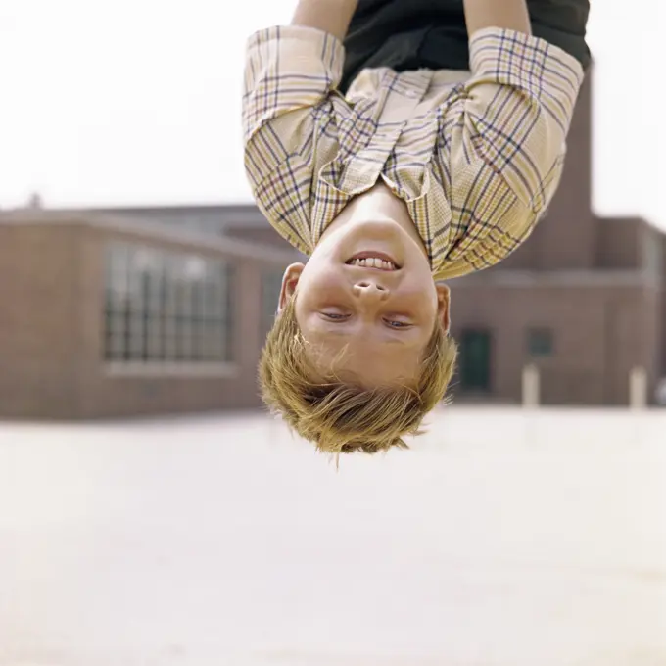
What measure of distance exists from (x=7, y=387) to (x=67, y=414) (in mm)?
1487

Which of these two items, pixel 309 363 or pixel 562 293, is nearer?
pixel 309 363

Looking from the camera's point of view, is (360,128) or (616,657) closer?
(360,128)

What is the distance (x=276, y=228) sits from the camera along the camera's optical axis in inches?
124

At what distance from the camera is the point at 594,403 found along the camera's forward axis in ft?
122

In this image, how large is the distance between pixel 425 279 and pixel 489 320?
3579cm

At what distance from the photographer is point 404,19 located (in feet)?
11.3

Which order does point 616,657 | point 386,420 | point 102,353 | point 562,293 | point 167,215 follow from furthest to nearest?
1. point 167,215
2. point 562,293
3. point 102,353
4. point 616,657
5. point 386,420

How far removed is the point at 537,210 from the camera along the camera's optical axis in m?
3.18

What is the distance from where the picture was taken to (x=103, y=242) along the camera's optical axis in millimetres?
24234

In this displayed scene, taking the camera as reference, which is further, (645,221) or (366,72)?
(645,221)

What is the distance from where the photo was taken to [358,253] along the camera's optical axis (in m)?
2.66

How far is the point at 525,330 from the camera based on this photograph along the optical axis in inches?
1486

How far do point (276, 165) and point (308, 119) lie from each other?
5.9 inches

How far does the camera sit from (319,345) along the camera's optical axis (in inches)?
110

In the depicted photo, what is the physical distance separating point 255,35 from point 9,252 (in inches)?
859

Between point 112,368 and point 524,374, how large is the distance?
17149mm

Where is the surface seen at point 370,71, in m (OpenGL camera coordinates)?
(0.12, 0.80, -3.32)

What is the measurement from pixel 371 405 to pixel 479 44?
3.44 ft

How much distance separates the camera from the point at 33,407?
2398cm

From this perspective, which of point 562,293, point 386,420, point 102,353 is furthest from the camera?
point 562,293

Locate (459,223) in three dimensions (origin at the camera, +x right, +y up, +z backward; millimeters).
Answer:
(346, 298, -2967)

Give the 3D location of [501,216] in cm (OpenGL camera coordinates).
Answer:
(47, 32, -302)
